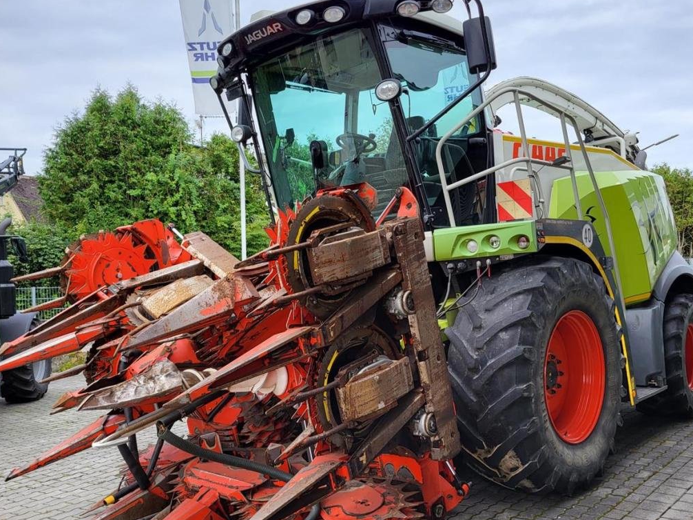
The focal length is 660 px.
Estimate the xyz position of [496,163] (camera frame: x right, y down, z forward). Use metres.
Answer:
(1.03, -0.66, 4.51)

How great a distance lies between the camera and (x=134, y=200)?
18.2 meters

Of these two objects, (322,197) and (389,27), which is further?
(389,27)

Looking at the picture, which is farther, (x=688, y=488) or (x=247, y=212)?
(x=247, y=212)

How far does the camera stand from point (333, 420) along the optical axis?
2884 mm

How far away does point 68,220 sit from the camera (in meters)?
18.5

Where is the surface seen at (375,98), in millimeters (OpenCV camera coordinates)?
(183, -991, 4084)

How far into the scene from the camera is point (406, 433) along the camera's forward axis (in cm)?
311

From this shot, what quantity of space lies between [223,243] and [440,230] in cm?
1606

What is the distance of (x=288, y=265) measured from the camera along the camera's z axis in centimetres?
274

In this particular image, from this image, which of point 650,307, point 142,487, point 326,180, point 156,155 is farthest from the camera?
point 156,155

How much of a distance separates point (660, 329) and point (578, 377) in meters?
1.50

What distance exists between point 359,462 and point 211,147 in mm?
17699

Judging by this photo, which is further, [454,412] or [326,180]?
[326,180]

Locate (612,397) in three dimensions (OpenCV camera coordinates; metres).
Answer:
(1.61, 0.83, 3.88)

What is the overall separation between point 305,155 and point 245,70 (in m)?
0.72

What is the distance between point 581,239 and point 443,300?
100 centimetres

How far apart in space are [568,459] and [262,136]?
3.01 meters

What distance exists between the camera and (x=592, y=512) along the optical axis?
11.6ft

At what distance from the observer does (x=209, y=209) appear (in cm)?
1888

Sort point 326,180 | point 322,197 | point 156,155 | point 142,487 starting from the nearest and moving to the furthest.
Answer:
1. point 322,197
2. point 142,487
3. point 326,180
4. point 156,155

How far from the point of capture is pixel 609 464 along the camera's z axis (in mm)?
4410

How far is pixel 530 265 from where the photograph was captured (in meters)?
3.60
